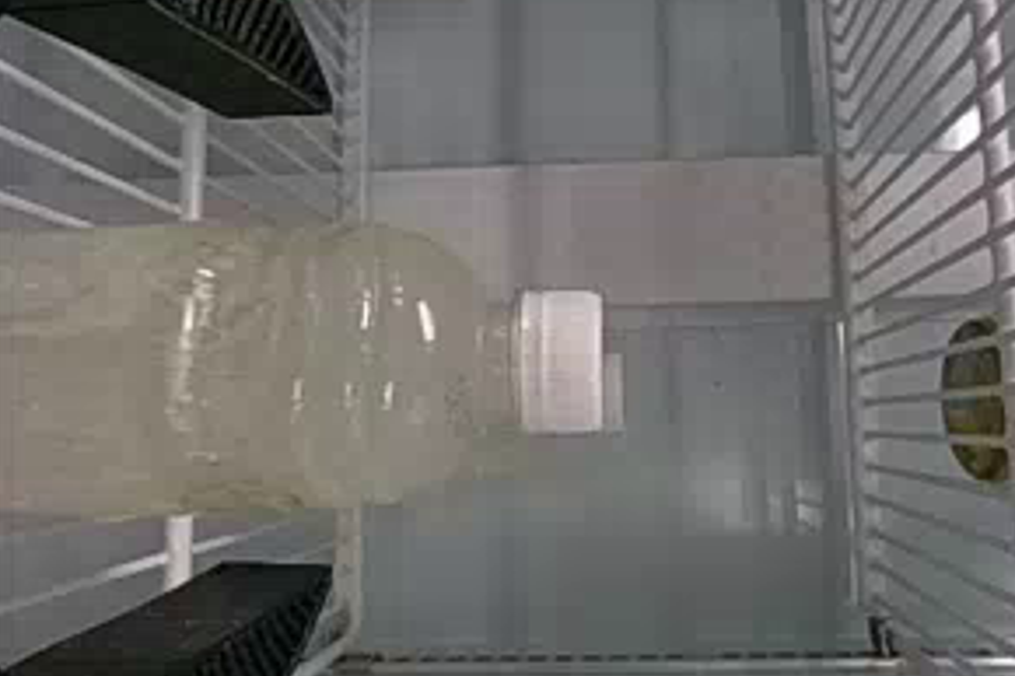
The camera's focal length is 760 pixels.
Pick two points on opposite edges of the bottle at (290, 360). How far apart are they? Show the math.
True size ≈ 5.6 cm
Edge pixels: (290, 229), (290, 509)
Apparent size = 509 − 229 = 280 px
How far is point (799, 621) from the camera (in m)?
0.420
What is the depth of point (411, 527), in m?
0.437
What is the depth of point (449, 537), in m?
0.435
